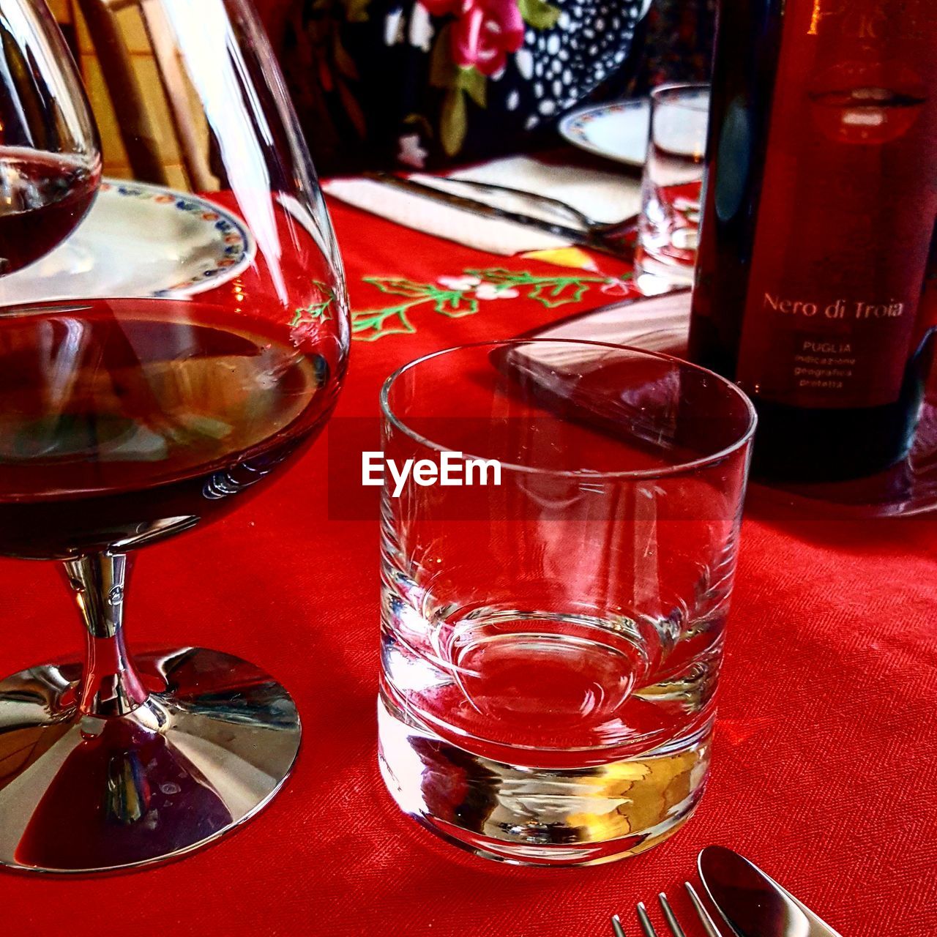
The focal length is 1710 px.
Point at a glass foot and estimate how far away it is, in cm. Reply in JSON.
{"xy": [541, 796], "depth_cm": 39.8}
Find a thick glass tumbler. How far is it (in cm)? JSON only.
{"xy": [555, 591], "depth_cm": 43.5}
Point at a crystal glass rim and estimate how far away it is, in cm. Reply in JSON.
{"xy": [575, 473], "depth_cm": 38.0}
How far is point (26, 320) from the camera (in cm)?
41.7
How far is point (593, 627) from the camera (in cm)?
43.1
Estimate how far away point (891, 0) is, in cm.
47.3
